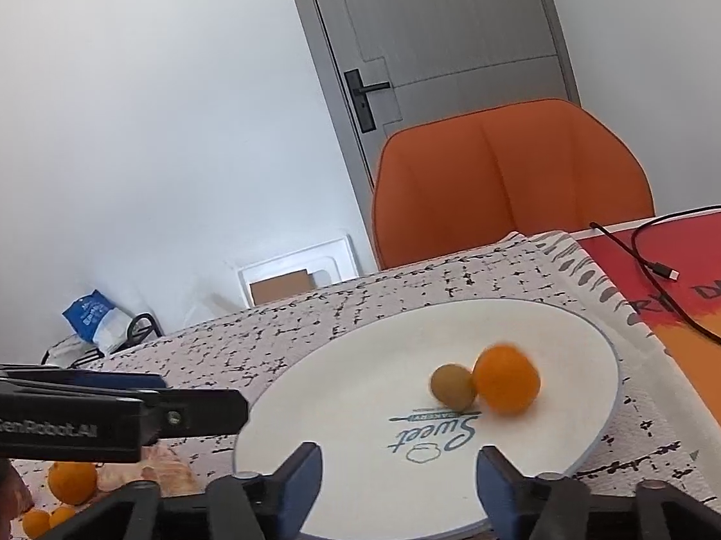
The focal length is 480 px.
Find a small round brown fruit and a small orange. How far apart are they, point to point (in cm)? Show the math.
Small round brown fruit: pixel (452, 386), depth ≈ 26.6 cm
Small orange: pixel (506, 377), depth ≈ 24.5 cm
Gap in the image plane ≈ 2.6 cm
Depth gap = 26.6 - 24.5 = 2.1 cm
Total distance = √(gap in the image plane² + depth gap²) = √(2.6² + 2.1²) = 3.3 cm
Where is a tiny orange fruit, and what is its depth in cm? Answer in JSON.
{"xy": [35, 522], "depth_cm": 25.6}
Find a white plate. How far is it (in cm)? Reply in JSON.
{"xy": [399, 455], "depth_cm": 25.5}
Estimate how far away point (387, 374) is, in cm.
31.8
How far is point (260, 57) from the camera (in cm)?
147.1
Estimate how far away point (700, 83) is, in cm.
75.7
